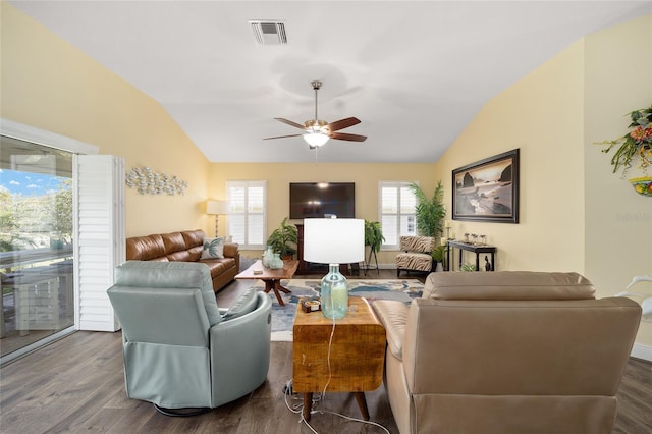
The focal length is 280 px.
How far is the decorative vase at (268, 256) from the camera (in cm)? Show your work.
Endpoints: (271, 245), (265, 267)
Real size ≈ 34.0 cm
Size in the image = √((271 - 265)² + (267 - 245)²) = 23 px
Depth = focal length × real size / size in the image = 280 × 34.0 / 23 = 413.9 cm
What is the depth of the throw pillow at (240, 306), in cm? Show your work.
Endpoints: (223, 320), (256, 289)
Real size ≈ 36.0 cm
Size in the image = √((256 - 223)² + (320 - 289)²) = 45 px
Depth = focal length × real size / size in the image = 280 × 36.0 / 45 = 224.0 cm
